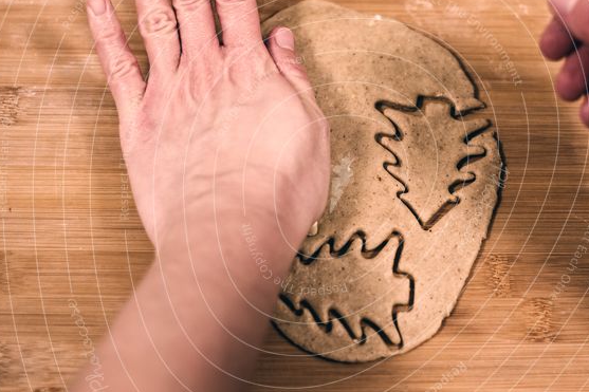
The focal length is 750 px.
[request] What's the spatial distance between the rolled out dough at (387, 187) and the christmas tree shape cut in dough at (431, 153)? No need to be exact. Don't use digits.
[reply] three centimetres
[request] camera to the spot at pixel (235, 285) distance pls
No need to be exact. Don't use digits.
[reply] forty-one centimetres
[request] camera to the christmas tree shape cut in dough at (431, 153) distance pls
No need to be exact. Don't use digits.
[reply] forty-three centimetres
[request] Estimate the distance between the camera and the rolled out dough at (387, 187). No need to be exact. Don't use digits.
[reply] forty-two centimetres
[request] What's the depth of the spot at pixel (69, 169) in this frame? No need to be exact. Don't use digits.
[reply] forty-three centimetres
